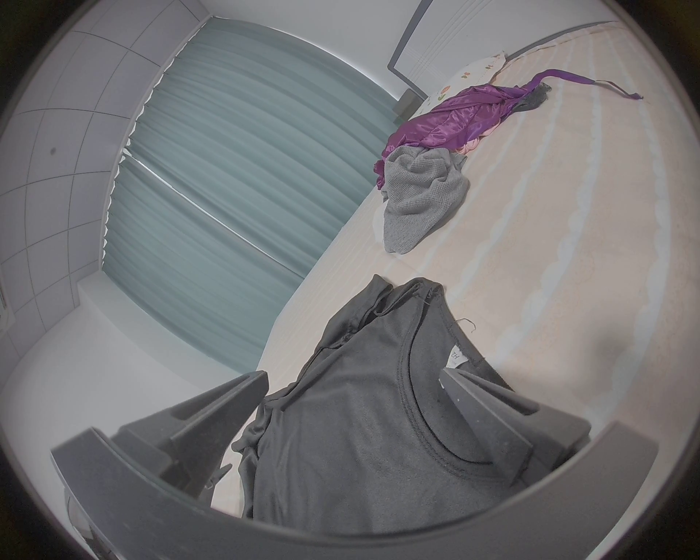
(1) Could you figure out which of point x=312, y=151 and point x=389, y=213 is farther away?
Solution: Point x=312, y=151
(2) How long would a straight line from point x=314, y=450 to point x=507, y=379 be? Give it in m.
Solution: 0.24 m
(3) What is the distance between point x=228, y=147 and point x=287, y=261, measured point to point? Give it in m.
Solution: 1.09 m
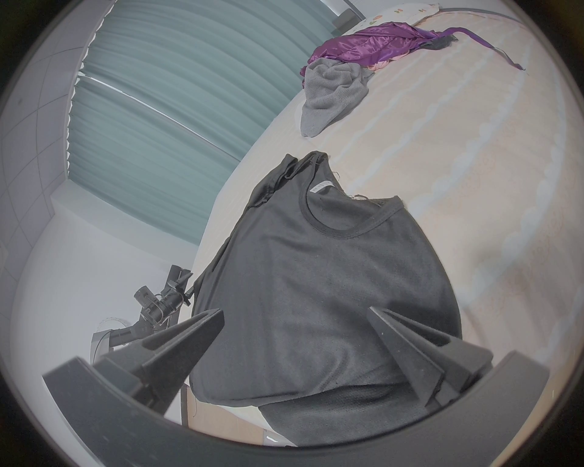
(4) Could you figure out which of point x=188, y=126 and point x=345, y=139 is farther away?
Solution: Point x=188, y=126
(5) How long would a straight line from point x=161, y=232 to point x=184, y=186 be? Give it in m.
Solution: 0.98 m
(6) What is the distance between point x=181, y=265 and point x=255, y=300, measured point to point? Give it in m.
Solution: 2.47 m
